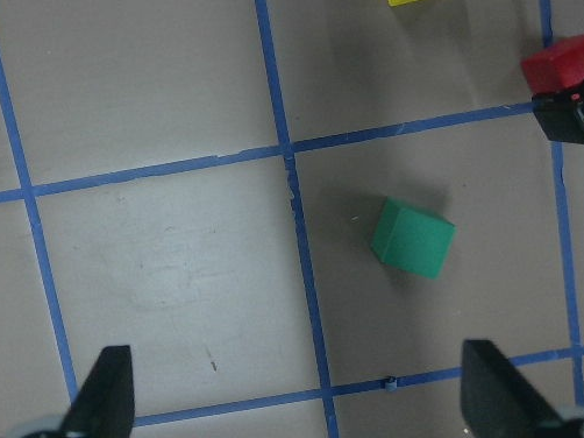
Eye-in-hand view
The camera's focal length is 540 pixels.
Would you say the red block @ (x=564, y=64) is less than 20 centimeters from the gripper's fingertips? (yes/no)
no
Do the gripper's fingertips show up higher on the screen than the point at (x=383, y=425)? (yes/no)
yes
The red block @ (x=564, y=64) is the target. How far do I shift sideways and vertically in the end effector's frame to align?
right: 23.3 centimeters, up: 10.2 centimeters
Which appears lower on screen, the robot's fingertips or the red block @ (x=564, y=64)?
the robot's fingertips
